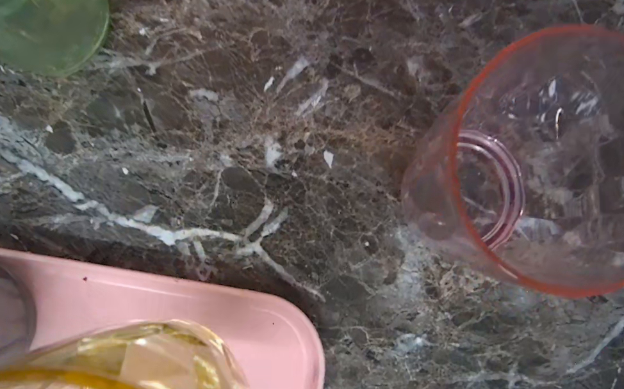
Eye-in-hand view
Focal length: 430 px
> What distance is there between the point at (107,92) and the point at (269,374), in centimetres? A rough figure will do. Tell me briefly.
A string stretched from the point at (107,92) to the point at (269,374) would measure 17 cm.
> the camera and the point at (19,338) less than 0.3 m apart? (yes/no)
yes
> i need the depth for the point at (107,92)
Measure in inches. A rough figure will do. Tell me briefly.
The point at (107,92) has a depth from the camera of 9 in.
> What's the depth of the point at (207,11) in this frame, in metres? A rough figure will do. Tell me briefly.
The depth of the point at (207,11) is 0.24 m.
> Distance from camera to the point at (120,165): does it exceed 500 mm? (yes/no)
no
